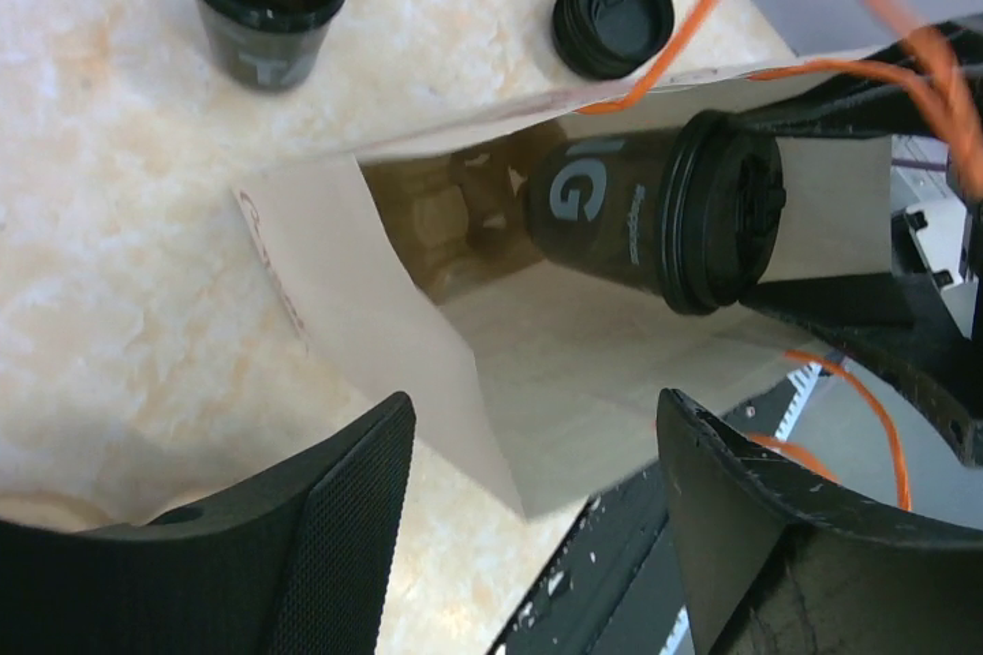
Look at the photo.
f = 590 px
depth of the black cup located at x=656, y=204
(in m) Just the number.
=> 0.231
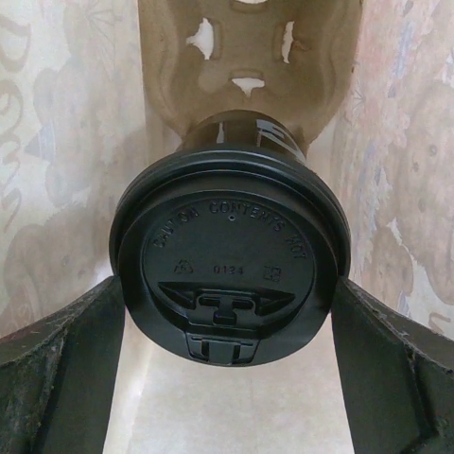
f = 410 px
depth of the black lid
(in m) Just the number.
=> 0.131
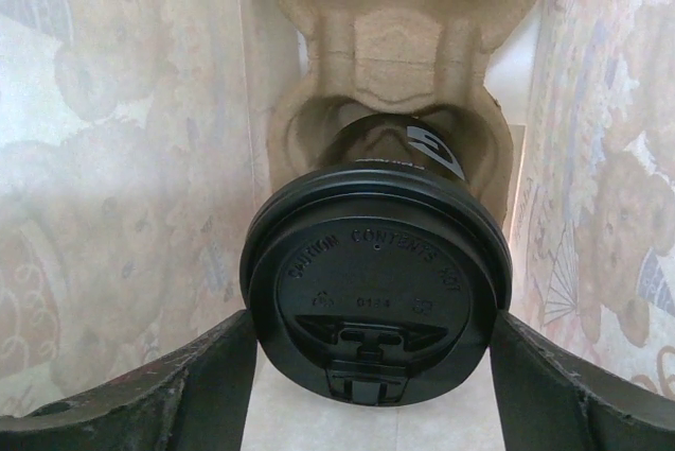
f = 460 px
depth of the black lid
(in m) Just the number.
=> 0.133
